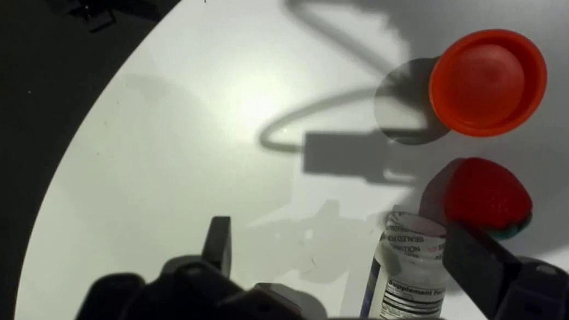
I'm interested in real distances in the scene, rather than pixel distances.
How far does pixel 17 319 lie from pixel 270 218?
0.850ft

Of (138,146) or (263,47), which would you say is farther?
(138,146)

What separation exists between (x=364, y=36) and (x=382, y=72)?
2.5 cm

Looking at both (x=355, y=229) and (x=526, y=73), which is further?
(x=355, y=229)

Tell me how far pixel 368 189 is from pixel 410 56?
0.293 ft

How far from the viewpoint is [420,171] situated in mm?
268

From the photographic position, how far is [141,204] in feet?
0.993

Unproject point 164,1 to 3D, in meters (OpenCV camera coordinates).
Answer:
(-0.087, -0.114, 0.290)

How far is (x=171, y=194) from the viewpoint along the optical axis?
0.975ft

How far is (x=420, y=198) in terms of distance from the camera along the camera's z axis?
0.272 m

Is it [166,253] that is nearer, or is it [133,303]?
[133,303]

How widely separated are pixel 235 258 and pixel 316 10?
184 millimetres

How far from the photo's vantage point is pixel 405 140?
0.869 feet

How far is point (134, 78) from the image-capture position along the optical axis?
0.922 feet

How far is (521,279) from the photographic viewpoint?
11.2 centimetres

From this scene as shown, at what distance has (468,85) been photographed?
8.09 inches

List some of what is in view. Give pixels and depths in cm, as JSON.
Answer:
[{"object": "white supplement bottle", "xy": [412, 282], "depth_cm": 23.7}]

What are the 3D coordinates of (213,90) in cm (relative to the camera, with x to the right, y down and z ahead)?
(-4.9, -4.8, 27.5)
